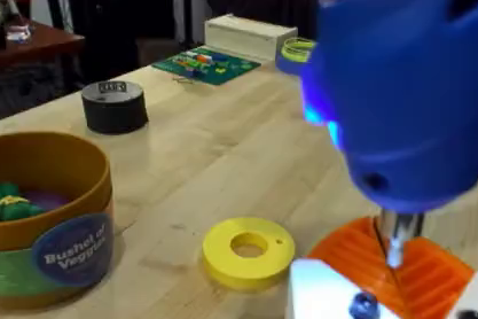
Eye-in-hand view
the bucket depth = 29.6 centimeters
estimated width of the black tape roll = 7.8 centimeters
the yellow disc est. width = 8.5 centimeters
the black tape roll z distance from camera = 57.9 centimeters
